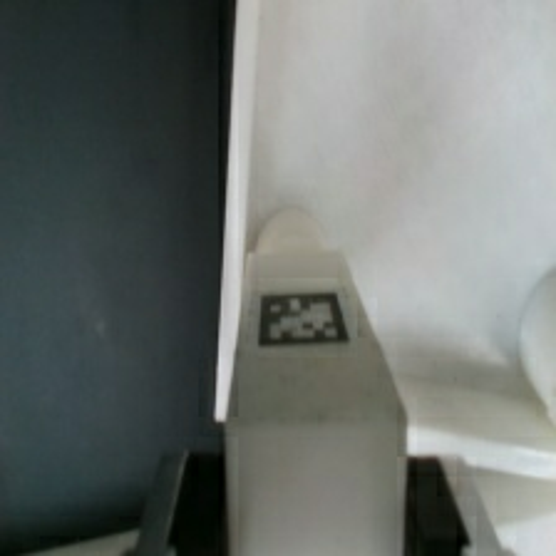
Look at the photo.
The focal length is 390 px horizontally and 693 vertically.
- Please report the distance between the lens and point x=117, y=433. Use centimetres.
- 17.3 centimetres
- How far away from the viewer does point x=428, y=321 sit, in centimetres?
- 16.7 centimetres
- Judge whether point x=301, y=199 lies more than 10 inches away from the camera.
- nope
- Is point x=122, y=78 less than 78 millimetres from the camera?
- nope
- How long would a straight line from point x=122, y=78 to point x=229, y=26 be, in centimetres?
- 4.2 centimetres
